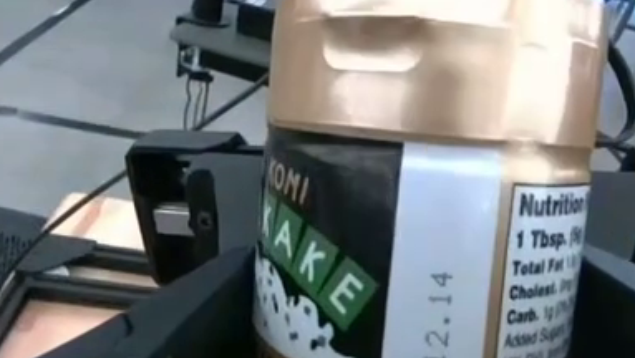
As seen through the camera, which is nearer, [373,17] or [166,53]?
[373,17]

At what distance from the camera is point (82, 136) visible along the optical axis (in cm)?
235.9

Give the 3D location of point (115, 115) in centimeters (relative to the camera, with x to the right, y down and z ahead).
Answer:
(-93.3, -29.8, 255.0)

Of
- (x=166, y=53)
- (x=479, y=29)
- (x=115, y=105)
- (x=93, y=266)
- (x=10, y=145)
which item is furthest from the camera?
(x=166, y=53)

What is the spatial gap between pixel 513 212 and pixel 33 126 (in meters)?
2.59

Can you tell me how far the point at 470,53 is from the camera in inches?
2.69

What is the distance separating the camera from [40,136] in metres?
2.30

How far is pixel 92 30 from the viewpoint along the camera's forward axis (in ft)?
10.75

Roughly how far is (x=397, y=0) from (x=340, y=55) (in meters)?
0.01

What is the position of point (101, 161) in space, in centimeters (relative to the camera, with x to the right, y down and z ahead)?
(-86.7, -7.2, 223.1)

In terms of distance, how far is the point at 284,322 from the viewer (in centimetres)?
8.2

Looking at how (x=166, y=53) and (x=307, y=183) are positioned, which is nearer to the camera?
(x=307, y=183)

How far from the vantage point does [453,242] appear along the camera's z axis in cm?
7.0

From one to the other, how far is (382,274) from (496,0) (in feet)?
0.13

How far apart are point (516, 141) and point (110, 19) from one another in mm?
3798

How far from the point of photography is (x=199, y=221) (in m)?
0.15

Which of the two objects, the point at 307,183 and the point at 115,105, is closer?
the point at 307,183

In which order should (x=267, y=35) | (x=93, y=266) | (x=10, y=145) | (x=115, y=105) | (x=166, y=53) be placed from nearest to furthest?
1. (x=93, y=266)
2. (x=267, y=35)
3. (x=10, y=145)
4. (x=115, y=105)
5. (x=166, y=53)

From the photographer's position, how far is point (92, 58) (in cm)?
298.8

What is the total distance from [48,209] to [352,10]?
2088 millimetres

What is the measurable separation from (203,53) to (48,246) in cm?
42.3

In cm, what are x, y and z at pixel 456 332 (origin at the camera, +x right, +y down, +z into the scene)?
(1.9, 2.1, 7.1)

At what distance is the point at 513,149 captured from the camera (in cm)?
7.0
